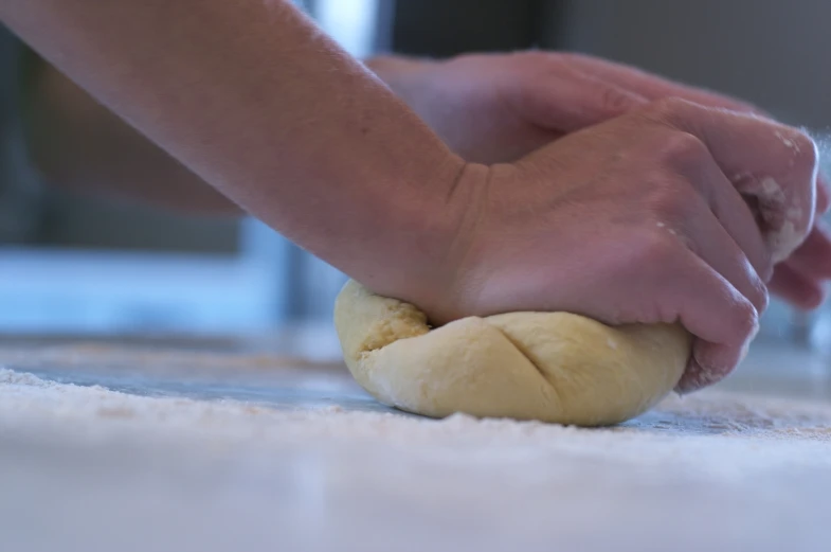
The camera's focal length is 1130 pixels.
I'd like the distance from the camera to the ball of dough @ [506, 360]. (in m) Roughly 0.458 m
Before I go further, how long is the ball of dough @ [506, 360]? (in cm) Roughly 14.0 cm
